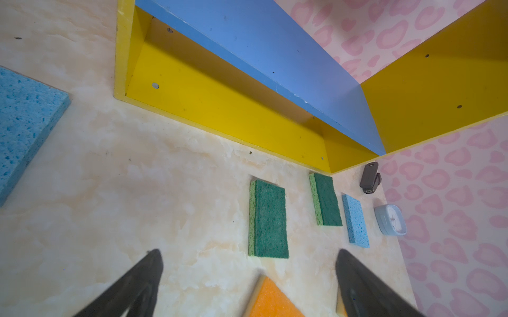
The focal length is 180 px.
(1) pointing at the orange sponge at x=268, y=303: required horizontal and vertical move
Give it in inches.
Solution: 1.2 inches right; 7.6 inches down.
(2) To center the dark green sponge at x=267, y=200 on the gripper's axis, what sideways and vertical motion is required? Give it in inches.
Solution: 1.5 inches right; 4.6 inches down.
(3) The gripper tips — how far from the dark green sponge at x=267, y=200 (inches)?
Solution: 8.8 inches.
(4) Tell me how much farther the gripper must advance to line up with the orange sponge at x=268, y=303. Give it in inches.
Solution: 3.0 inches.
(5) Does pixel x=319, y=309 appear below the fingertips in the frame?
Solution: Yes.
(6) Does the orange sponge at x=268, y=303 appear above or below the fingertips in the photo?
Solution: Below.
